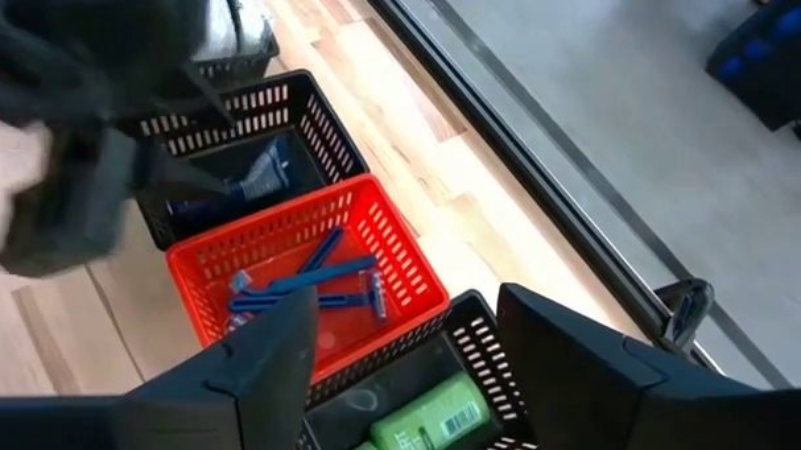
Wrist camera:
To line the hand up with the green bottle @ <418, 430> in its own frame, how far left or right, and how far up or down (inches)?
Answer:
0.6 right / 6.3 down
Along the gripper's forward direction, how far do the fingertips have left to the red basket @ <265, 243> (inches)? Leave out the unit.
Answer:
7.6
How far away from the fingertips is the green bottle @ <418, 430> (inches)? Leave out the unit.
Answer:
7.9
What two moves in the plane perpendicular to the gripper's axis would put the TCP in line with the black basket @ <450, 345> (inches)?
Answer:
1.8 right / 5.5 down
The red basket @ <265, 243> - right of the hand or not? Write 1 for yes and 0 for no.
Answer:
0
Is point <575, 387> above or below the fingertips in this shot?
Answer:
below
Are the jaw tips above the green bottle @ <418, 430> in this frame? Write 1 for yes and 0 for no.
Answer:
1
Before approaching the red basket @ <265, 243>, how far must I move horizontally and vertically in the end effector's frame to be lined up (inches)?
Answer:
3.6 left / 2.3 down
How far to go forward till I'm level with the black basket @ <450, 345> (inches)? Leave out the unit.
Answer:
7.4
